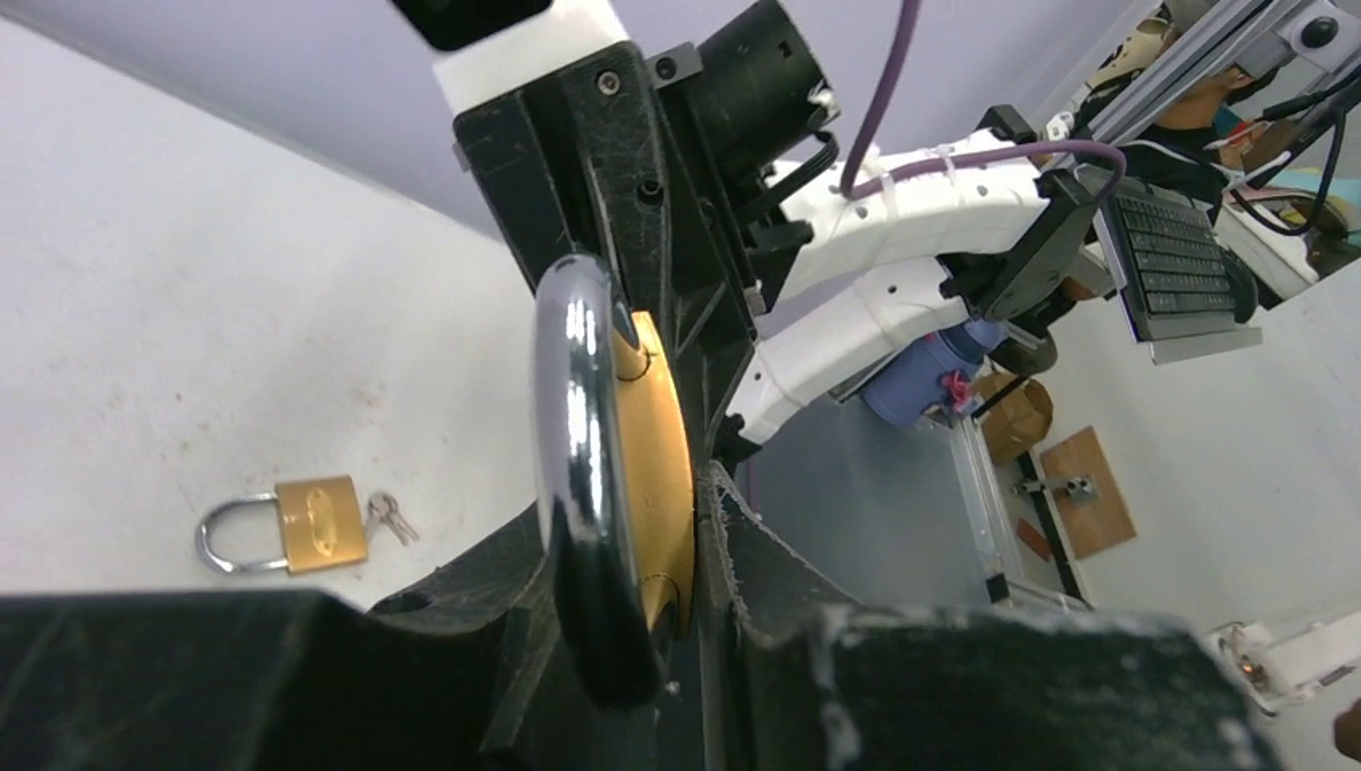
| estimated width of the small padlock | 5.5 cm. |
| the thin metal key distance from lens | 52.7 cm. |
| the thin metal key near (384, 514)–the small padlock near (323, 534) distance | 5.0 cm. |
